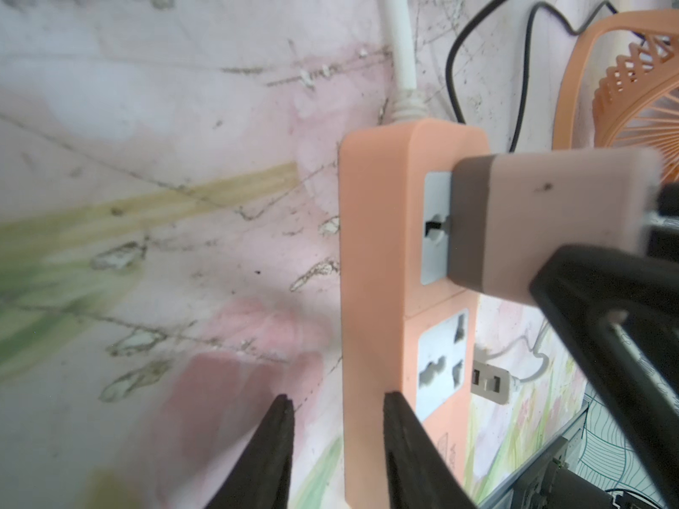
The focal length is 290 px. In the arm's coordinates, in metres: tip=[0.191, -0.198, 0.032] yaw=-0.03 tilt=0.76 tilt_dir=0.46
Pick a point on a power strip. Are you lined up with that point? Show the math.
Power strip: pixel (373, 264)
Going straight down, the gripper lands at: (309, 385)
Gap right in the picture ≈ 0.014 m
Gap up in the picture ≈ 0.044 m
Picture right, in the arm's axes = (cos(yaw), sin(yaw)) = (cos(-0.03), sin(-0.03)) = (1.000, -0.030)
Picture up, in the arm's axes = (-sin(yaw), cos(yaw)) = (0.030, 1.000)
Move = gap right · picture right + gap up · picture up = 0.014 · (1.000, -0.030) + 0.044 · (0.030, 1.000) = (0.015, 0.044) m
Target = tip + move = (0.191, -0.198) + (0.015, 0.044) = (0.206, -0.154) m
Length of the move = √(0.015² + 0.044²) = 0.046 m
Lined up (within 0.02 m)? 0.046 ≥ 0.02, so no
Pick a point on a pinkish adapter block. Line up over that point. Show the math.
Pinkish adapter block: pixel (555, 221)
Going straight down, the gripper lands at: (309, 385)
Gap right in the picture ≈ 0.032 m
Gap up in the picture ≈ 0.059 m
Picture right, in the arm's axes = (cos(yaw), sin(yaw)) = (cos(-0.03), sin(-0.03)) = (1.000, -0.030)
Picture up, in the arm's axes = (-sin(yaw), cos(yaw)) = (0.030, 1.000)
Move = gap right · picture right + gap up · picture up = 0.032 · (1.000, -0.030) + 0.059 · (0.030, 1.000) = (0.034, 0.058) m
Target = tip + move = (0.191, -0.198) + (0.034, 0.058) = (0.225, -0.140) m
Length of the move = √(0.034² + 0.058²) = 0.067 m
Lined up already (within 0.02 m)? 0.067 ≥ 0.02, so no
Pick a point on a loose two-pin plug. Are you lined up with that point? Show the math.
Loose two-pin plug: pixel (490, 381)
Going straight down, the gripper lands at: (309, 385)
Gap right in the picture ≈ 0.122 m
Gap up in the picture ≈ -0.039 m
Picture right, in the arm's axes = (cos(yaw), sin(yaw)) = (cos(-0.03), sin(-0.03)) = (1.000, -0.030)
Picture up, in the arm's axes = (-sin(yaw), cos(yaw)) = (0.030, 1.000)
Move = gap right · picture right + gap up · picture up = 0.122 · (1.000, -0.030) + (-0.039) · (0.030, 1.000) = (0.121, -0.043) m
Target = tip + move = (0.191, -0.198) + (0.121, -0.043) = (0.312, -0.241) m
Length of the move = √(0.121² + (-0.043)²) = 0.128 m
Lined up (within 0.02 m)? 0.128 ≥ 0.02, so no
